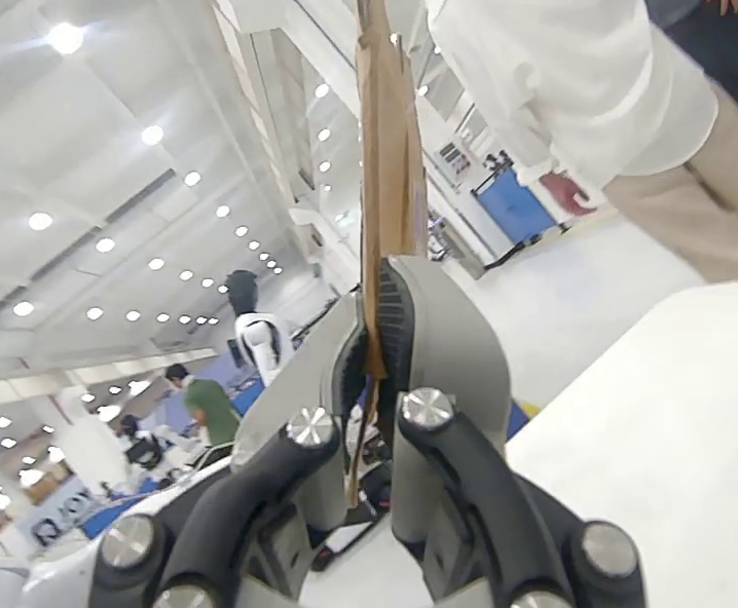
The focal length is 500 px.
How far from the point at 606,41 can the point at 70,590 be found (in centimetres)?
145.3

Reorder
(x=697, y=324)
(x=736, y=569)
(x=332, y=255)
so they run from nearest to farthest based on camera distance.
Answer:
1. (x=736, y=569)
2. (x=697, y=324)
3. (x=332, y=255)

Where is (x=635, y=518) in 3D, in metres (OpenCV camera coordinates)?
(0.253, 0.201, 0.469)

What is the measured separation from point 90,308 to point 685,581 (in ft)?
25.135

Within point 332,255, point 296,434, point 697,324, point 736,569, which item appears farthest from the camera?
point 332,255

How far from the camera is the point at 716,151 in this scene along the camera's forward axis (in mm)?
1244

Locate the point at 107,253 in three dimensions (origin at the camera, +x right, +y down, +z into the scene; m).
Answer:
(-3.412, -0.689, 6.304)

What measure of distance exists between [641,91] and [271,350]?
5.586ft

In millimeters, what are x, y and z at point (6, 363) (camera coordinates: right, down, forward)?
(-4730, 775, 6166)

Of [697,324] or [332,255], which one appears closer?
[697,324]

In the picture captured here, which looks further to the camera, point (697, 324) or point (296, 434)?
point (697, 324)

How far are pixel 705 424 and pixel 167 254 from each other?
23.466 ft

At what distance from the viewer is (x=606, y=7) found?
1.141m

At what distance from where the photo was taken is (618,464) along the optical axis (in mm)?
555

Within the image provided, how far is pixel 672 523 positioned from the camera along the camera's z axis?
436mm

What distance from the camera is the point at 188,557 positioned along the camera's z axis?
0.066 metres

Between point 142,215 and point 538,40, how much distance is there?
606.0 cm

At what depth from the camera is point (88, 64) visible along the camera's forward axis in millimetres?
3916

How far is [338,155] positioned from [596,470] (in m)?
6.661

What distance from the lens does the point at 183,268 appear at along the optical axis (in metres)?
6.922

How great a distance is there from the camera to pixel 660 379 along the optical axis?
0.644m

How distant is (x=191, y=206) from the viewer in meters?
6.709

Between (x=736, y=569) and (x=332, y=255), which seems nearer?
(x=736, y=569)
